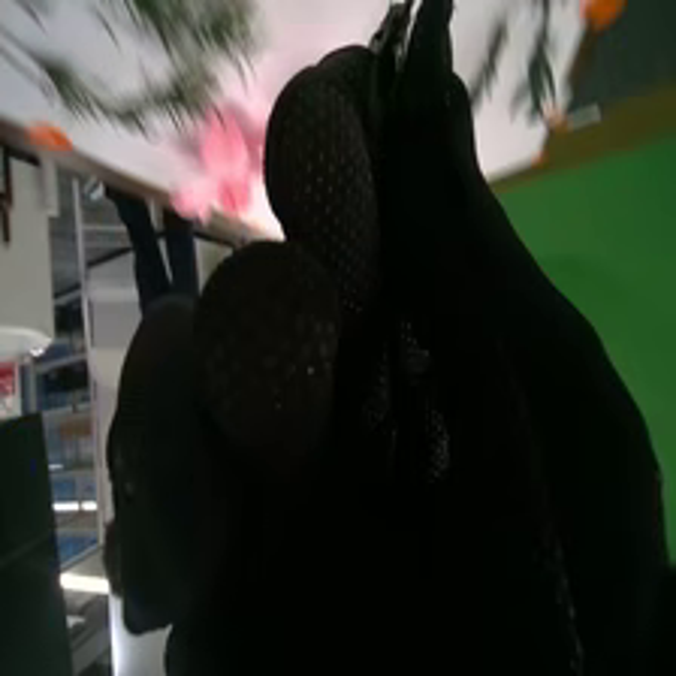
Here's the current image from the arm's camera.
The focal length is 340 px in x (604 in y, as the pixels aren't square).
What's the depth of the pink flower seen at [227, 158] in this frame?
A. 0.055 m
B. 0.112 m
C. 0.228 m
C. 0.228 m
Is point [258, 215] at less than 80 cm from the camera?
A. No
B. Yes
B. Yes
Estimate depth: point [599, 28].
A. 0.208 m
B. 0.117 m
A. 0.208 m
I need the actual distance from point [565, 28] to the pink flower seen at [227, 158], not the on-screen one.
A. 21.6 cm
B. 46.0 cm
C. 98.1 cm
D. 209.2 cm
A. 21.6 cm
